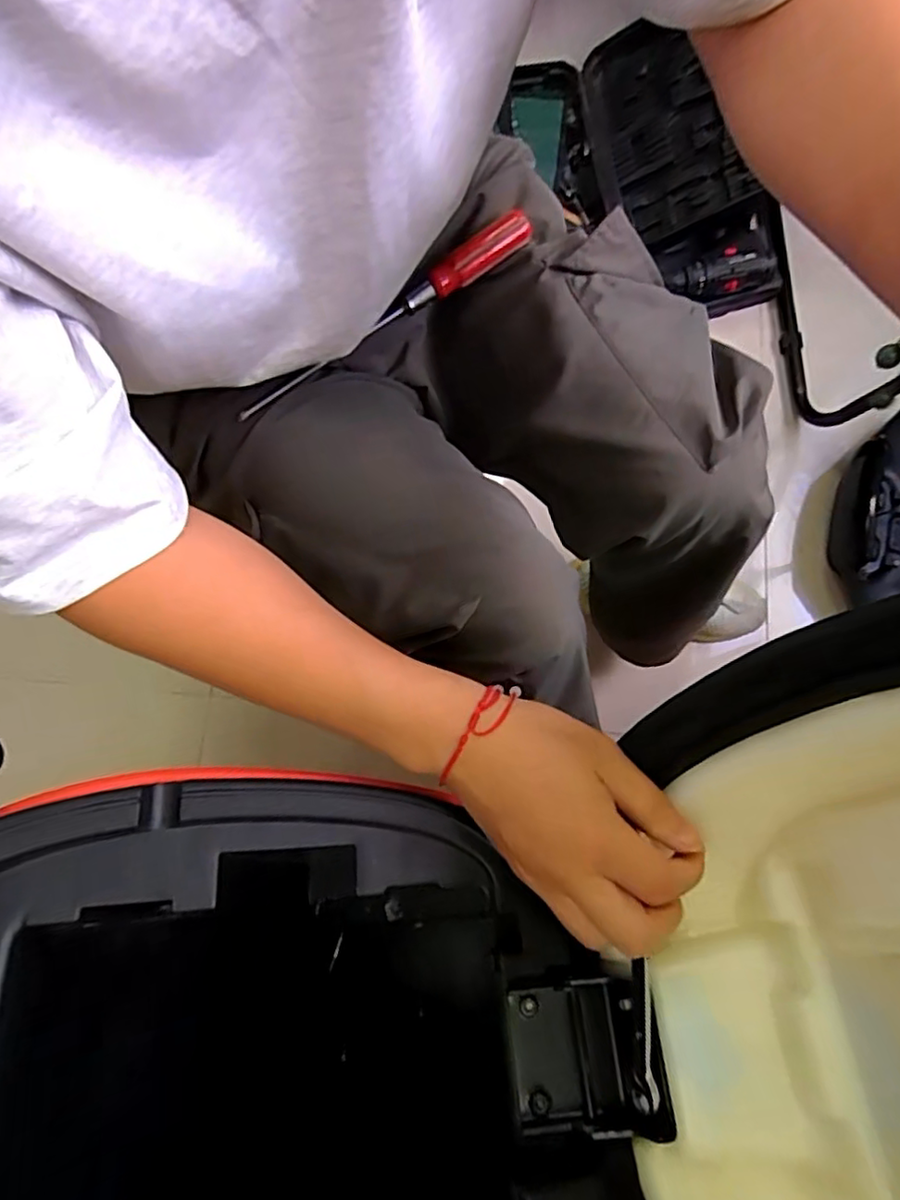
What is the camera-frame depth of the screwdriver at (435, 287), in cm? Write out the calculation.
Edge pixels: (240, 421), (529, 221)
Real size across the line of sight ≈ 25.8 cm
Apparent size = sqrt((529 - 240)^2 + (421 - 221)^2) = 351 px
Focal length ≈ 620 px
Depth = focal length * real size / apparent size = 620 * 25.8 / 351 = 45.6 cm
